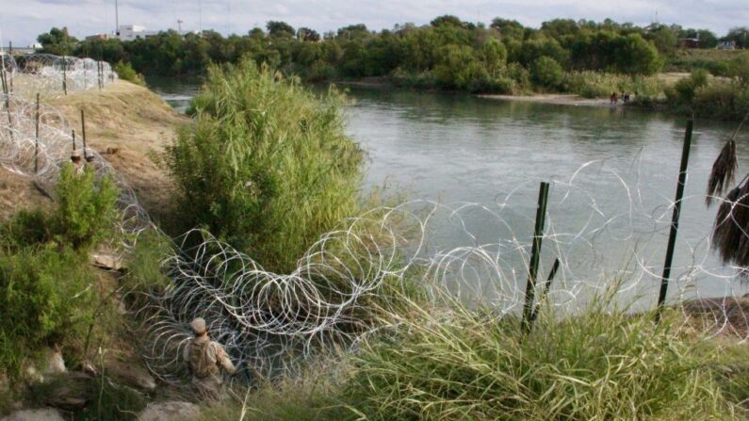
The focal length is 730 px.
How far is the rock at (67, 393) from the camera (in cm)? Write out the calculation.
Edges: (46, 391), (94, 391)
Physical span ≈ 35.4 cm
Apparent span = 94 - 46 = 48 px
Depth = focal length × physical span / apparent span = 730 × 35.4 / 48 = 538.4 cm
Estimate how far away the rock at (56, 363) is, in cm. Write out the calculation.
Edges: (56, 349), (56, 374)
Physical span ≈ 19.2 cm
Apparent span = 374 - 349 = 25 px
Depth = focal length × physical span / apparent span = 730 × 19.2 / 25 = 560.6 cm
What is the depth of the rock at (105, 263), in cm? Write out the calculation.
Edges: (90, 258), (124, 265)
Physical span ≈ 35.0 cm
Apparent span = √((124 - 90)² + (265 - 258)²) = 35 px
Depth = focal length × physical span / apparent span = 730 × 35.0 / 35 = 730.0 cm
